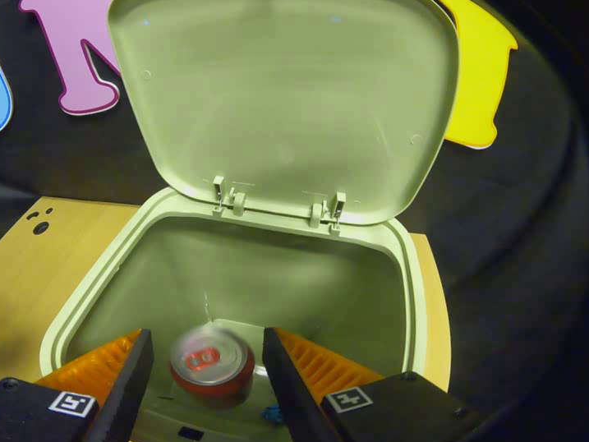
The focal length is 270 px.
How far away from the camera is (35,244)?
392 mm

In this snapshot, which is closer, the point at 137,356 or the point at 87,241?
the point at 137,356

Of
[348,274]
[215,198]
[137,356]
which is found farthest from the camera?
[348,274]

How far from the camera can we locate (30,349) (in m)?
0.219

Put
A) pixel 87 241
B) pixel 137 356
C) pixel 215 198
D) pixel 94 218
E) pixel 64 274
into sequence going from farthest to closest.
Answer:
pixel 94 218
pixel 87 241
pixel 64 274
pixel 215 198
pixel 137 356

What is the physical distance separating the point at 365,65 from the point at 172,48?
0.336ft

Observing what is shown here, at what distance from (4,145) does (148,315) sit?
1.829ft

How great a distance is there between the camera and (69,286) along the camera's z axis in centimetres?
34.2

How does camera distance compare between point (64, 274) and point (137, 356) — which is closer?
point (137, 356)

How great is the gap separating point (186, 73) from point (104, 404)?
0.606 feet

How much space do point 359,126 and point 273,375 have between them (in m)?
0.155

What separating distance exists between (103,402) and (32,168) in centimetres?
63.6

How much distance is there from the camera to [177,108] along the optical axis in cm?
13.7

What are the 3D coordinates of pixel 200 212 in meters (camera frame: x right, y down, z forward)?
(-0.071, -0.008, 0.191)

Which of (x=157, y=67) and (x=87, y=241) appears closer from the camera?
(x=157, y=67)

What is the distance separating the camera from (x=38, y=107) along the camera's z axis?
234 mm

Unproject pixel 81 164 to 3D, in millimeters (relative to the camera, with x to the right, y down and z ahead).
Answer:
(-399, -132, 377)

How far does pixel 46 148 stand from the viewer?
1.047ft

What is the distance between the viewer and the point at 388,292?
0.171 metres

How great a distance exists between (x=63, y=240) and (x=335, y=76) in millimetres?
629

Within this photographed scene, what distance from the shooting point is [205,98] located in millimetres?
132

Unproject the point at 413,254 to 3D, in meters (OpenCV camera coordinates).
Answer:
(0.084, 0.024, 0.166)

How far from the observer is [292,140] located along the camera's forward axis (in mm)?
152
